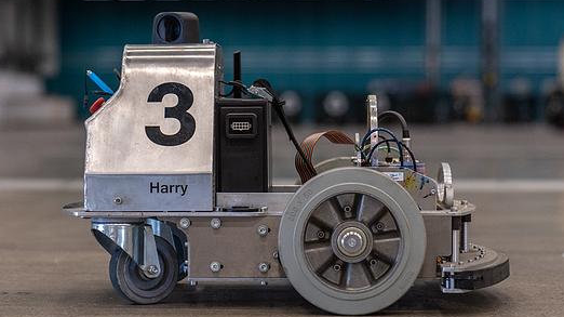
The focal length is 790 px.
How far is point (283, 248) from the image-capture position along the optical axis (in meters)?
3.29

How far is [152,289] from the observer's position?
11.7 ft

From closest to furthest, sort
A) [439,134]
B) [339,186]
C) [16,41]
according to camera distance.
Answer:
[339,186]
[439,134]
[16,41]

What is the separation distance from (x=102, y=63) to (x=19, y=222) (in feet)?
124

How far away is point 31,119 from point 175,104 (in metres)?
33.8

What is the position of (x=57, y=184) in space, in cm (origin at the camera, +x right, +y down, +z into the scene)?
(-276, 32, 968)

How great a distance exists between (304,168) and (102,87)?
1.03m

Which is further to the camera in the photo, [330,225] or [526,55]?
[526,55]

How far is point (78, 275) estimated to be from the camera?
438 cm

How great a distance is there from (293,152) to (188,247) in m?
12.3

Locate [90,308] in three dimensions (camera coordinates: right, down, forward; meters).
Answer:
(-0.86, 0.68, 3.53)

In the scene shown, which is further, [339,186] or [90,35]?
[90,35]

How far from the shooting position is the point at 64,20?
43.3 metres

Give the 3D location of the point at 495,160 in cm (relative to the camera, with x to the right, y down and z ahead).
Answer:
(366, 4, 1359)

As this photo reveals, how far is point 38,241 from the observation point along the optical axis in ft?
18.3

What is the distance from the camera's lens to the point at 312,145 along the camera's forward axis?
3794 millimetres

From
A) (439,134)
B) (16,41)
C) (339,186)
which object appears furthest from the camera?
(16,41)

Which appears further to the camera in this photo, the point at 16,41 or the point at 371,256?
the point at 16,41

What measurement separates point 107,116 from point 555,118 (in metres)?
26.7

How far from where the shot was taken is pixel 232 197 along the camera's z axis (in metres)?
3.44

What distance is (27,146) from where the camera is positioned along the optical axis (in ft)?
59.8

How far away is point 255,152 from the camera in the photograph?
3460 millimetres

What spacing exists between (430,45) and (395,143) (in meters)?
38.0
